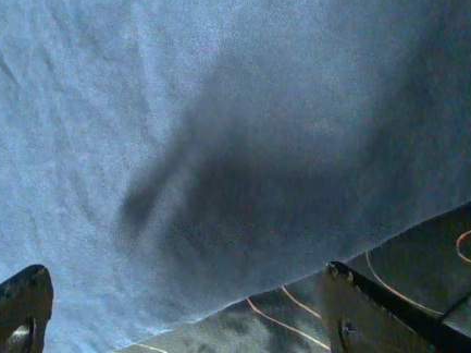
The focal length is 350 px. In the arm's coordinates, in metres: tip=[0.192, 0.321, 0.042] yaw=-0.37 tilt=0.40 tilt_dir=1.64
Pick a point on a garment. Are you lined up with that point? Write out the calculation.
Garment: pixel (157, 128)
Going straight down, the gripper lands at: (197, 246)
Error right in the image ~ -0.015 m
Error up in the image ~ 0.041 m
Image right, in the arm's axes = (cos(yaw), sin(yaw)) = (cos(-0.37), sin(-0.37)) = (0.932, -0.362)
Image up, in the arm's axes = (-sin(yaw), cos(yaw)) = (0.362, 0.932)
Move = error right * image right + error up * image up = -0.015 * (0.932, -0.362) + 0.041 * (0.362, 0.932) = (0.001, 0.044) m
New position = tip + move = (0.192, 0.321) + (0.001, 0.044) = (0.193, 0.365) m
Length of the move = sqrt(0.001**2 + 0.044**2) = 0.044 m
Lined up (within 0.02 m)? 0.044 >= 0.02, so no
